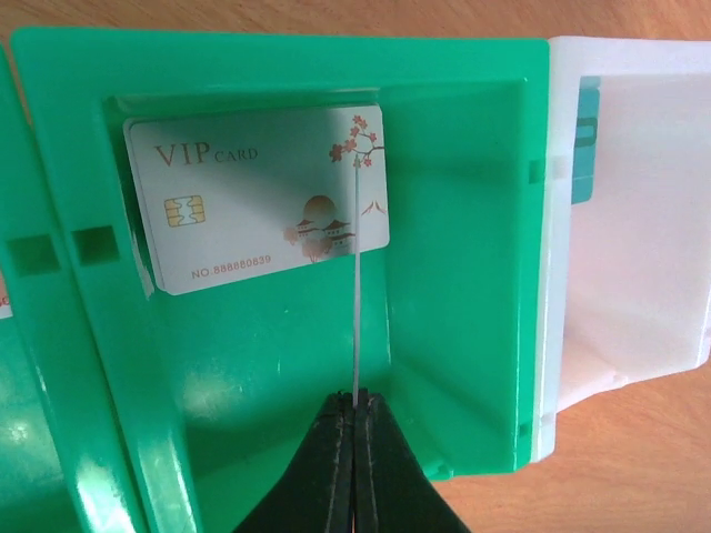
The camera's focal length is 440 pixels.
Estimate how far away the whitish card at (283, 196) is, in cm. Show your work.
Physical size ≈ 8.6 cm
Edges: (140, 208), (385, 189)
Apparent size = sqrt((385 - 140)^2 + (208 - 189)^2) = 246 px
Depth = focal length * physical size / apparent size = 440 * 8.6 / 246 = 15.4 cm
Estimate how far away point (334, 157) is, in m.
0.156
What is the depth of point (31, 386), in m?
0.148
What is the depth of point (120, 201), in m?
0.077
